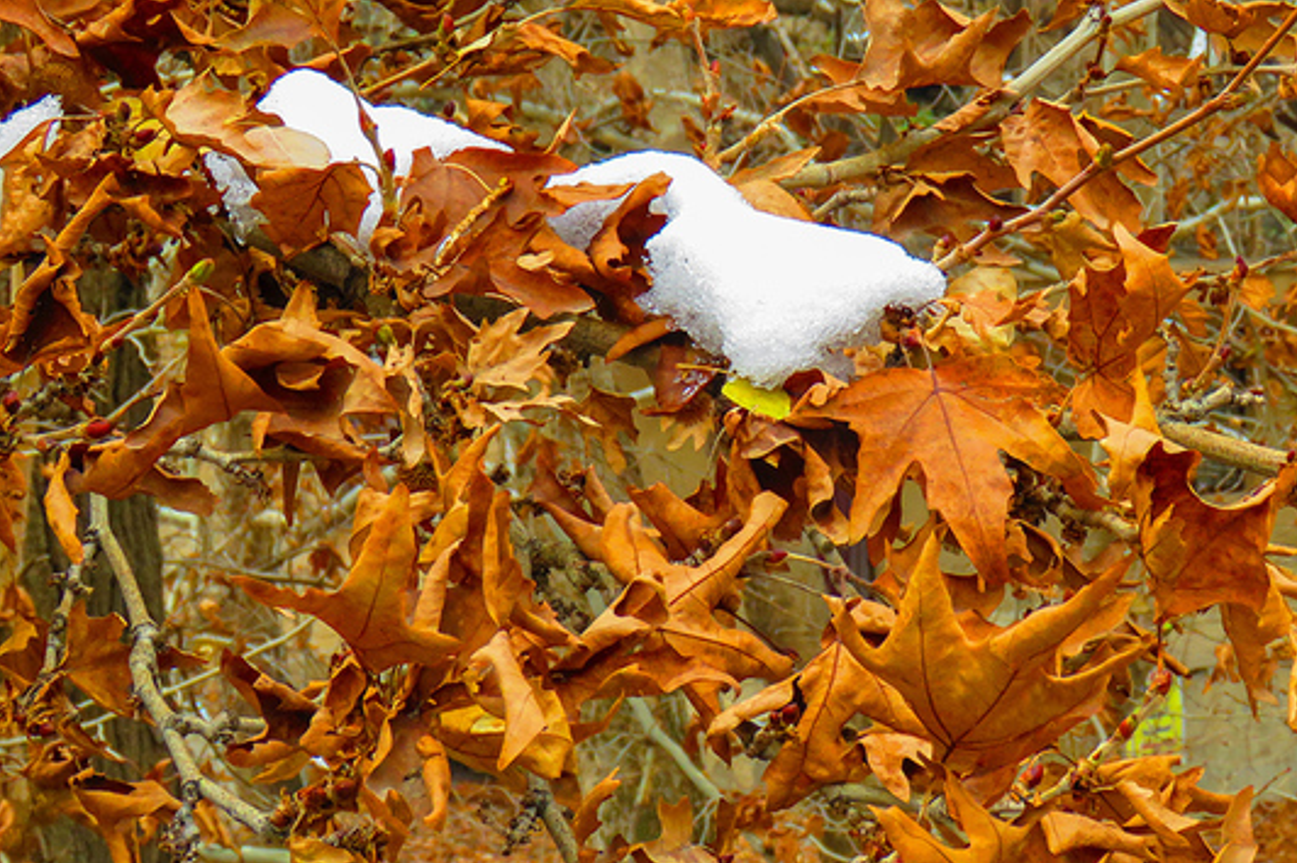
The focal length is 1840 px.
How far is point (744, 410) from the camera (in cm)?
98.1
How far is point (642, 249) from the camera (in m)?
1.050
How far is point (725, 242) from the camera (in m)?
1.032
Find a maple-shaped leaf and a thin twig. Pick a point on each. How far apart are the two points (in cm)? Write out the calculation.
Maple-shaped leaf: pixel (988, 666), depth ≈ 75.2 cm
Thin twig: pixel (1120, 18), depth ≈ 110.8 cm
Offset in the image plane ≈ 34.9 cm
Depth offset = 110.8 − 75.2 = 35.6 cm
Total distance = √(offset in the image plane² + depth offset²) = √(34.9² + 35.6²) = 49.9 cm
